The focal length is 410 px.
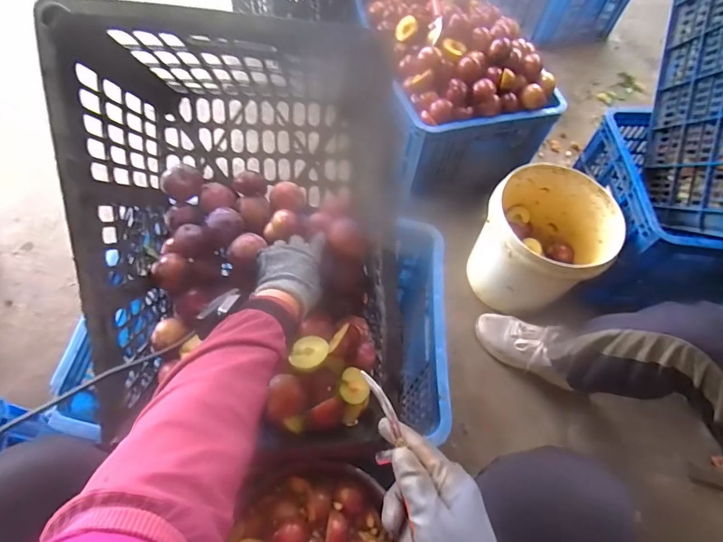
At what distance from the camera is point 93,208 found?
1.433 feet

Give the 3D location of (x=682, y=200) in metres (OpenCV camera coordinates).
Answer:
(0.661, -0.145, 0.840)

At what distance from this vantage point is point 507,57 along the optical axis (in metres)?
0.868

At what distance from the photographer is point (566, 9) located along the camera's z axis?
1497 millimetres

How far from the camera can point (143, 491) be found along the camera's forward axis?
0.234 meters

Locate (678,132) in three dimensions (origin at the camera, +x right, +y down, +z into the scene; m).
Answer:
(0.658, -0.287, 0.846)

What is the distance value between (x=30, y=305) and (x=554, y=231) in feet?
4.275

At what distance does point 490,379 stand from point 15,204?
4.067 ft

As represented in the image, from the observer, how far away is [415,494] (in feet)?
1.005

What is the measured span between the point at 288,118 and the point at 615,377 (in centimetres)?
65.6

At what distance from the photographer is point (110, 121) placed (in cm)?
49.5

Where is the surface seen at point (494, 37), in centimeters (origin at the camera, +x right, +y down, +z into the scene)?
(28.3, -49.6, 86.7)

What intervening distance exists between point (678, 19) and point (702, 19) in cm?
6.5

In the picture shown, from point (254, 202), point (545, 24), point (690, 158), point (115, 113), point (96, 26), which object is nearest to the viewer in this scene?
point (96, 26)

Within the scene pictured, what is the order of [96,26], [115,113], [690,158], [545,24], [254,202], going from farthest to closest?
1. [545,24]
2. [690,158]
3. [254,202]
4. [115,113]
5. [96,26]

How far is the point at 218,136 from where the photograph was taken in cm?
65.7

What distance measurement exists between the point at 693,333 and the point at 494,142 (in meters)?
0.540

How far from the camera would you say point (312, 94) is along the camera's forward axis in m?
0.662

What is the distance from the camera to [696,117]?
798 millimetres

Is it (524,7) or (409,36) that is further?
(524,7)

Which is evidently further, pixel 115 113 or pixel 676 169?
pixel 676 169

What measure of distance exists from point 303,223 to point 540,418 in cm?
68.9

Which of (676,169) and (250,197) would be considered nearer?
(250,197)
